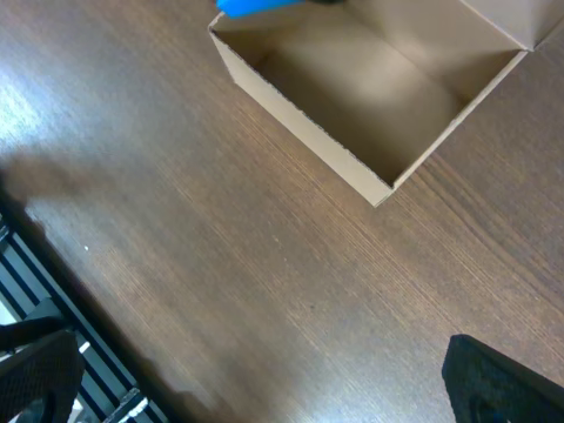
I can touch the box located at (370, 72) with my fingertips by moving 0.103 m right, 0.039 m up and 0.330 m forward.
